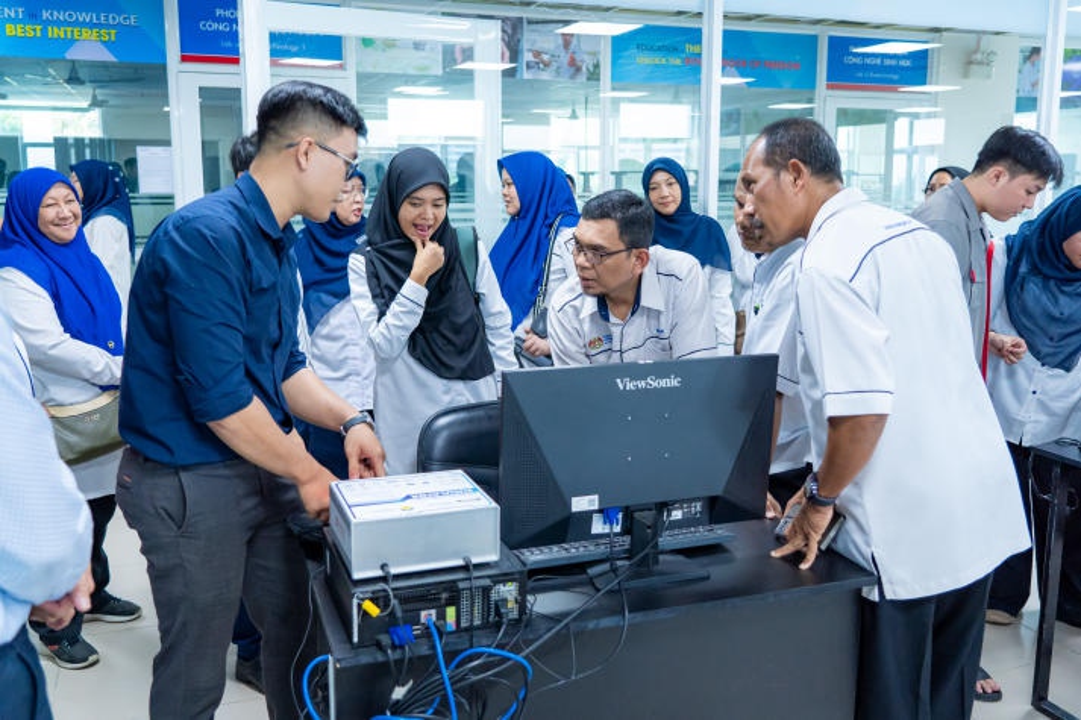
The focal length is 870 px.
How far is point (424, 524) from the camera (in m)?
1.304
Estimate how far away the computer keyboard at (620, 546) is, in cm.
156.8
